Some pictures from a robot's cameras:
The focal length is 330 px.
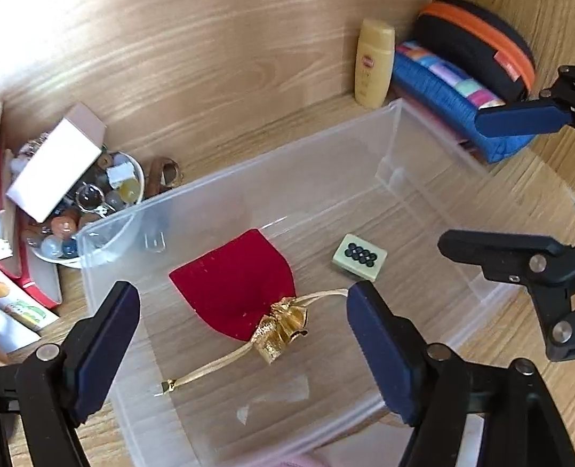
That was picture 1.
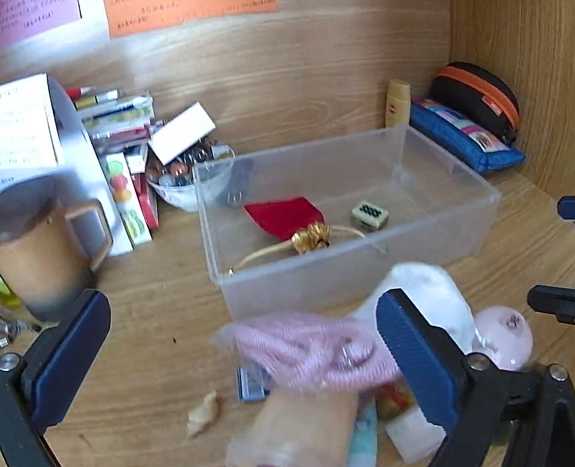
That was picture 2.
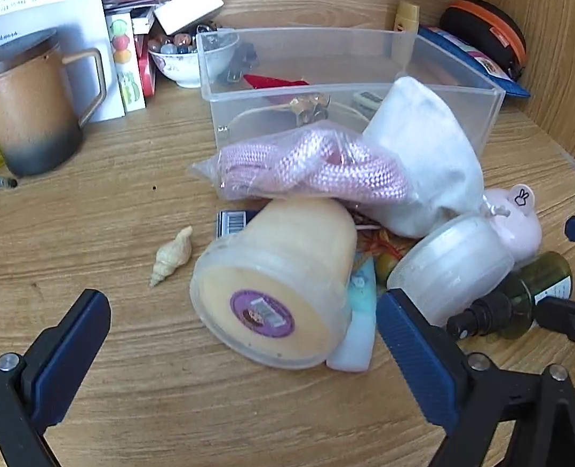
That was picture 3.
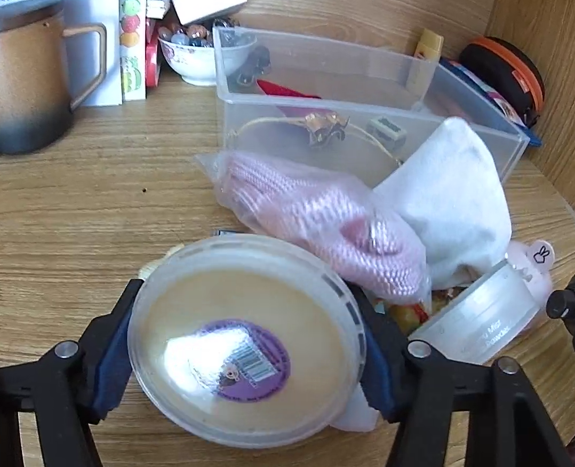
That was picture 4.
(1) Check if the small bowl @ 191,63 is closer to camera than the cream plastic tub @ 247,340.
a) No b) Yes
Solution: a
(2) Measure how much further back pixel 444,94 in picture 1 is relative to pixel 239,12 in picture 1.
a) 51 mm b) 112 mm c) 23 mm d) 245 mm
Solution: a
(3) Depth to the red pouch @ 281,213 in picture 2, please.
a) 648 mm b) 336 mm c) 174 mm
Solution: b
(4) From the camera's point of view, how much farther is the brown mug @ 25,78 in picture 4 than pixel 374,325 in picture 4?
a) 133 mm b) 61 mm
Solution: b
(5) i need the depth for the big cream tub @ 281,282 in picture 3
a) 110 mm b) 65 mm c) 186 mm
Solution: a
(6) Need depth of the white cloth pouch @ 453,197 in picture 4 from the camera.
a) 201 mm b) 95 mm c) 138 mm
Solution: c
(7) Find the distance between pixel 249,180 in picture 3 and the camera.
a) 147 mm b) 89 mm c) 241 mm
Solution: a
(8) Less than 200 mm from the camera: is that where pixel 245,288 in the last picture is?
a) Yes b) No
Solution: a
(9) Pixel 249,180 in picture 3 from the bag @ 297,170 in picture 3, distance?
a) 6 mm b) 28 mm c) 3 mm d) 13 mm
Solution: b
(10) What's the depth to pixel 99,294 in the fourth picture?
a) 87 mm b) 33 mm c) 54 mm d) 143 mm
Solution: d
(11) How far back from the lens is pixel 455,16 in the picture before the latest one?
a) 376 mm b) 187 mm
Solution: a
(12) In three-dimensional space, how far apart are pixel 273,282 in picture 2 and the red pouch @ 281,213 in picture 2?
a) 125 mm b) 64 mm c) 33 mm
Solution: a
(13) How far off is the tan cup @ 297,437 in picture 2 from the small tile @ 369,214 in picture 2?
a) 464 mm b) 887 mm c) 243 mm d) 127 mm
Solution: c
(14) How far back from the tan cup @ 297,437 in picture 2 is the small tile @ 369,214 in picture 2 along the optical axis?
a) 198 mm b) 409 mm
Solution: a
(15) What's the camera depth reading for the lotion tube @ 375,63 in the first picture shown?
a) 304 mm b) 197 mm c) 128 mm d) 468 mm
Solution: a
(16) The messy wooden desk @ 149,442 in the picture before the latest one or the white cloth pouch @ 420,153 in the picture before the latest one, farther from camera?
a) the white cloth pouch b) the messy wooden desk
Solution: a
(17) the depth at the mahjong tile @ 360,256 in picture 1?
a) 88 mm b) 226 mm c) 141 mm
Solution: b
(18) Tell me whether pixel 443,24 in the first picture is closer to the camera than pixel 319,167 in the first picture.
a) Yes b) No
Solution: b
